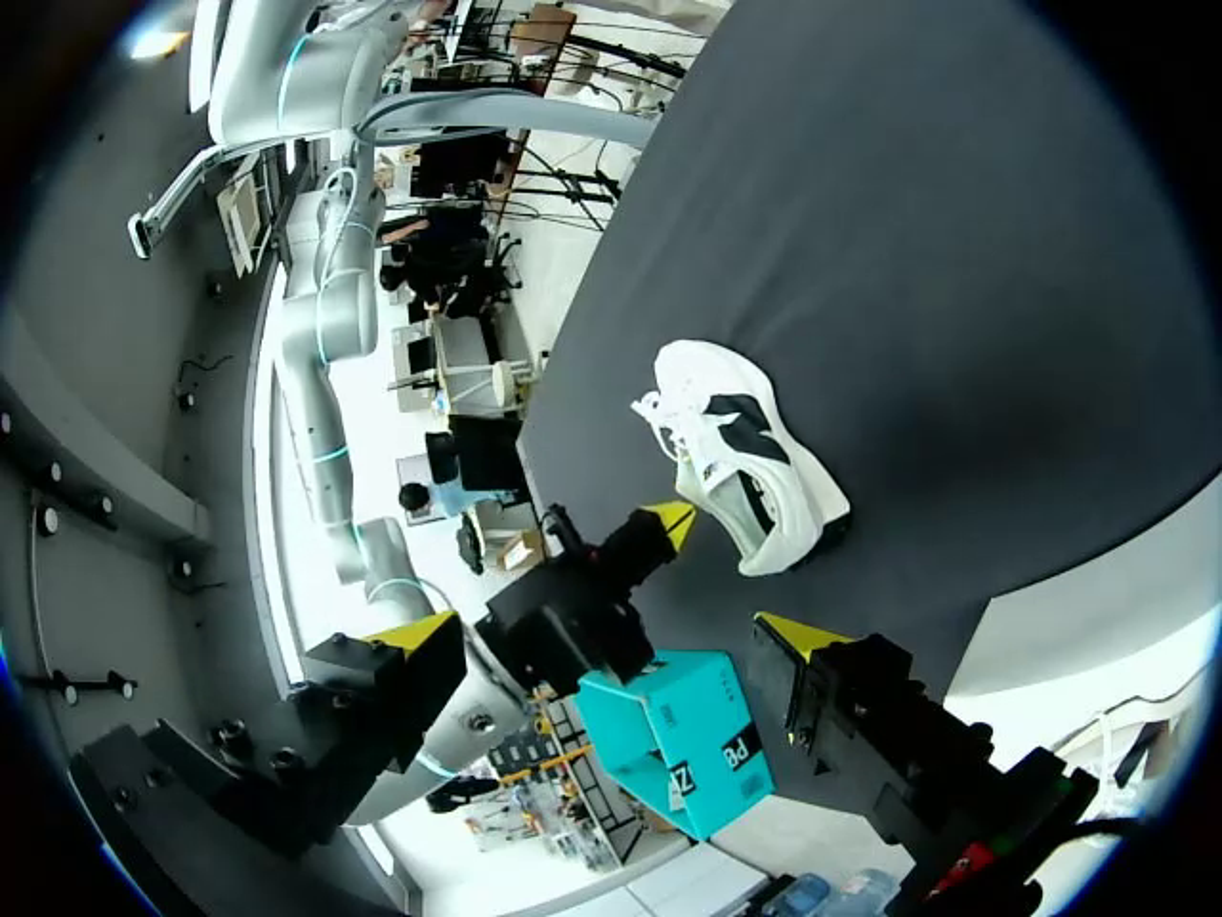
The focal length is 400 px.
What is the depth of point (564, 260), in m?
2.385
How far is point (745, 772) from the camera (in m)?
0.464
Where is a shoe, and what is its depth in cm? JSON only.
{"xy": [711, 411], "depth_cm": 38.7}
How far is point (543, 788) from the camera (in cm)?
252.6
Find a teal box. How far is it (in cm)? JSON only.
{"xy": [673, 734], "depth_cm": 45.8}
